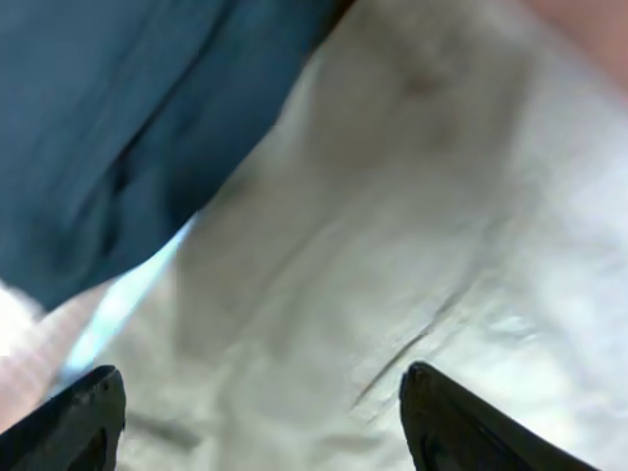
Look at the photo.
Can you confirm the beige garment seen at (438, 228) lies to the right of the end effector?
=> Yes
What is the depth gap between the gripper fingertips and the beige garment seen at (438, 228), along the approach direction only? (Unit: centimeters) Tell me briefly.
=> It's 10.9 cm.
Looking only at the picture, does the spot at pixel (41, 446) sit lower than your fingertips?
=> Yes.
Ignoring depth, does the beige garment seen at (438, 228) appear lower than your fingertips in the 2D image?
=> No.
